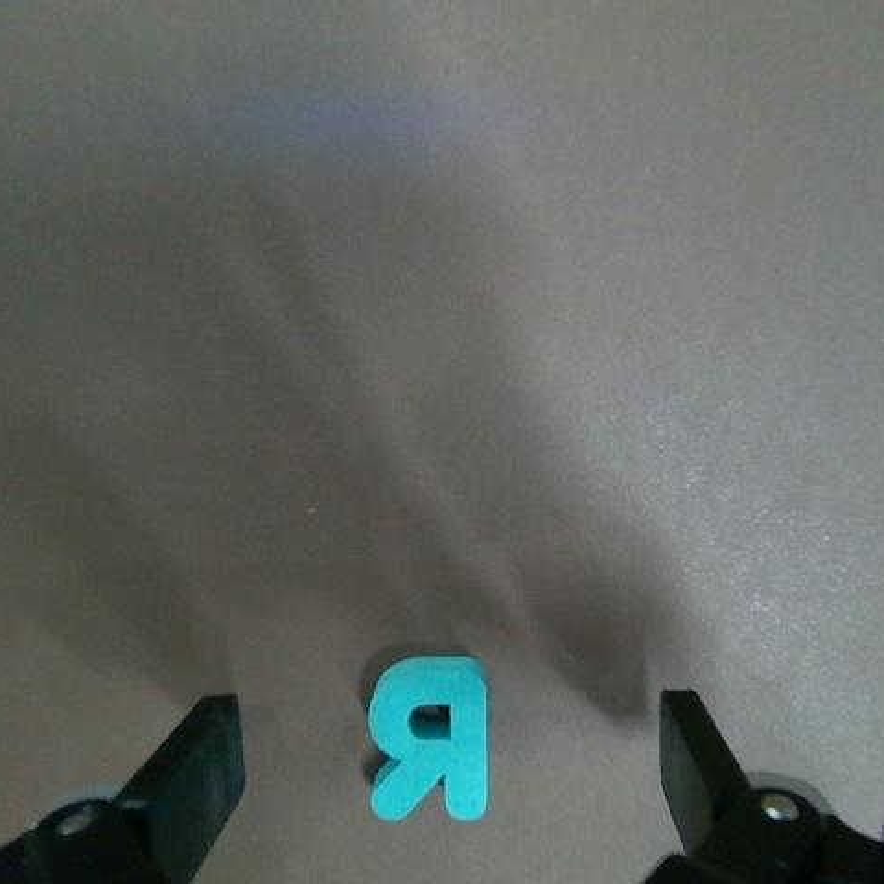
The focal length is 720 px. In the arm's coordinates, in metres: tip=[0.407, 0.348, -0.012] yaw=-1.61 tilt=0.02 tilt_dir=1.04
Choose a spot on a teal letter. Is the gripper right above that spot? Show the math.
Teal letter: at (431, 754)
Spot straight below the gripper: (452, 704)
Error right in the image ≈ -0.004 m
Error up in the image ≈ -0.004 m
Image right, in the arm's axes = (cos(yaw), sin(yaw)) = (cos(-1.61), sin(-1.61)) = (-0.039, -0.999)
Image up, in the arm's axes = (-sin(yaw), cos(yaw)) = (0.999, -0.039)
Move = error right × image right + error up × image up = -0.004 × (-0.039, -0.999) + (-0.004) × (0.999, -0.039) = (-0.004, 0.004) m
Goal = tip + move = (0.407, 0.348) + (-0.004, 0.004) = (0.403, 0.352) m
Distance to move = √((-0.004)² + 0.004²) = 0.006 m
Lined up (within 0.02 m)? 0.006 < 0.02, so yes
